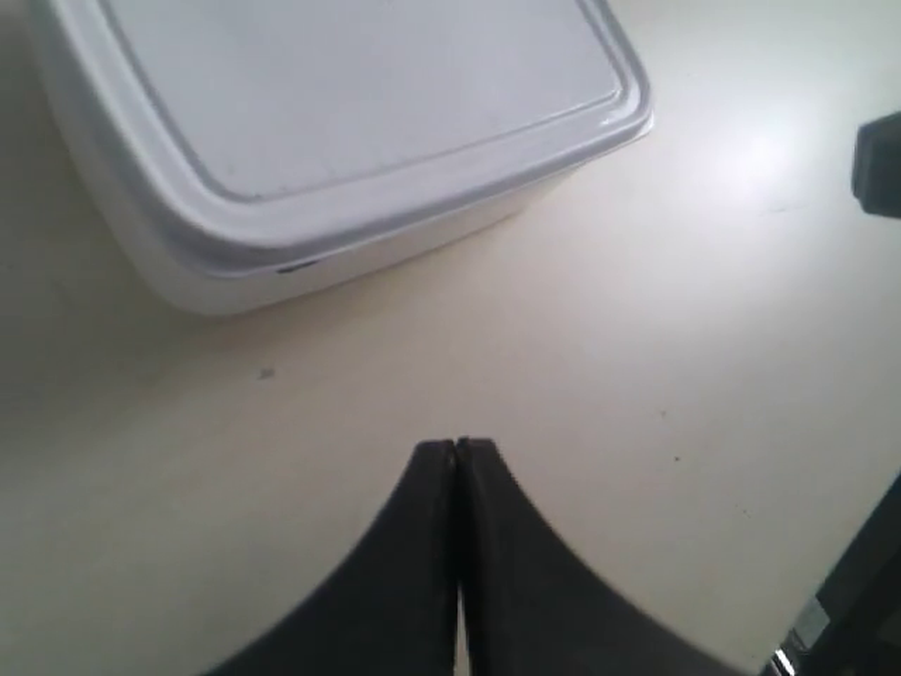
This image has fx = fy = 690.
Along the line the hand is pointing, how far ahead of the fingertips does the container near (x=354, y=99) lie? Still 7 cm.
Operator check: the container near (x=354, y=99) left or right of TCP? It's left for the container near (x=354, y=99).
